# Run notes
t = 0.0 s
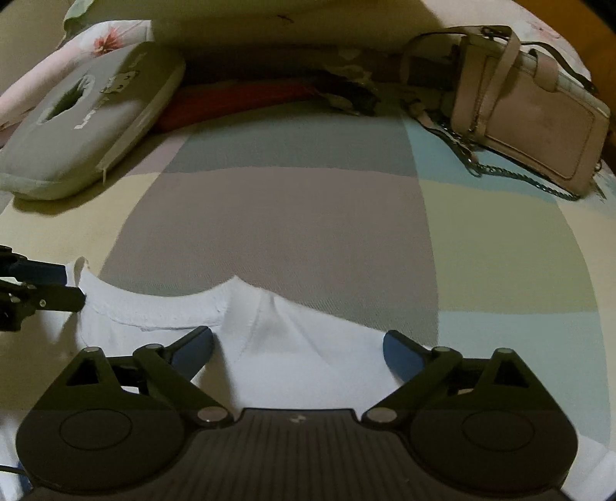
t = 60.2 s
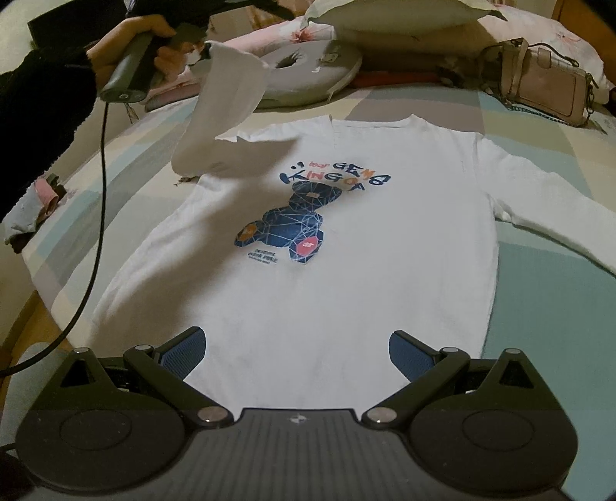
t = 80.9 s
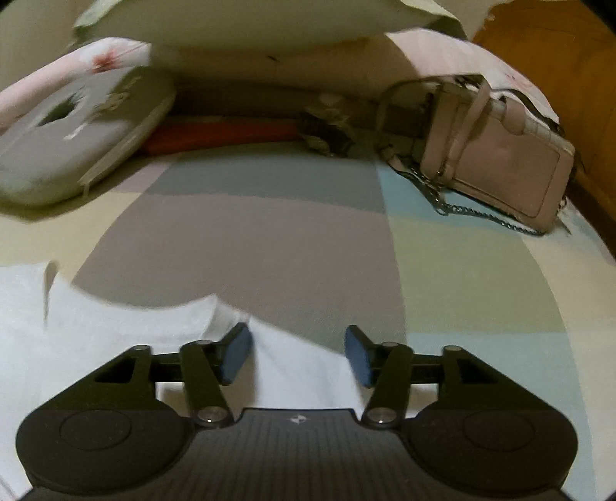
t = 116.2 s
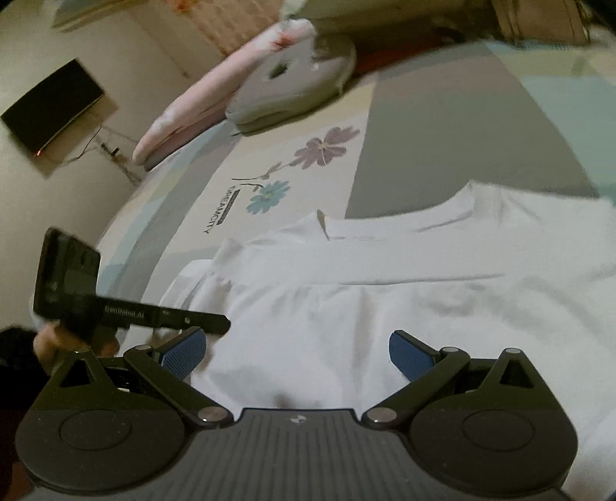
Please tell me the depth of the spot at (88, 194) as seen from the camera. approximately 1440 millimeters
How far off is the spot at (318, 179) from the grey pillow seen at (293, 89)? approximately 268 millimeters
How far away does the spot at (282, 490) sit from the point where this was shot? approximately 35 millimeters
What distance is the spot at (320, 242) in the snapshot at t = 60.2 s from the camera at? approximately 271 millimeters
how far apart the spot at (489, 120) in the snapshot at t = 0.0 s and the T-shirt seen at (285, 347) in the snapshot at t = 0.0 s approximately 301 millimeters
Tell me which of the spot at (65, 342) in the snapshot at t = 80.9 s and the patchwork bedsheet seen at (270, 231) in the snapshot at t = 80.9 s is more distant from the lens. the patchwork bedsheet seen at (270, 231) in the snapshot at t = 80.9 s
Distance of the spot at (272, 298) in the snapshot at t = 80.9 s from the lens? approximately 173 millimeters
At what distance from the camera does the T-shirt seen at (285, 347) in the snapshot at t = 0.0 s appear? approximately 141 millimeters
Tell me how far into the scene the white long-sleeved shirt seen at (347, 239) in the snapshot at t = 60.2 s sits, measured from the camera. approximately 265 millimeters
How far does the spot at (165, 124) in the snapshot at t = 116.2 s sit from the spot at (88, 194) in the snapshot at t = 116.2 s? approximately 922 millimeters
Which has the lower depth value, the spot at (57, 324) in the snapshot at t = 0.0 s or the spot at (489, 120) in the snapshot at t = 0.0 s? the spot at (57, 324) in the snapshot at t = 0.0 s
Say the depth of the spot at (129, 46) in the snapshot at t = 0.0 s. approximately 288 millimeters
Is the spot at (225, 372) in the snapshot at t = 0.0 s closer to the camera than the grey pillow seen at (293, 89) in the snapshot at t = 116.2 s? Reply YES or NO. YES
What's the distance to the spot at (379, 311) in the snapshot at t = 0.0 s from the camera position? approximately 154 millimeters
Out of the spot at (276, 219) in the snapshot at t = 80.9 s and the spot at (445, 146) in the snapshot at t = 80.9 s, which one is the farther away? the spot at (445, 146) in the snapshot at t = 80.9 s
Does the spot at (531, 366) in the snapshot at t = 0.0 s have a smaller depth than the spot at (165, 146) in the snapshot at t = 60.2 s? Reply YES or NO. YES
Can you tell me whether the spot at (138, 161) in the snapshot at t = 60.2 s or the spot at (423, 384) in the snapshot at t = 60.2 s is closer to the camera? the spot at (423, 384) in the snapshot at t = 60.2 s
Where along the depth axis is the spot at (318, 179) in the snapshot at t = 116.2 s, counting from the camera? approximately 336 millimeters
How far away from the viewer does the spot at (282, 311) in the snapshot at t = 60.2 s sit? approximately 235 millimeters
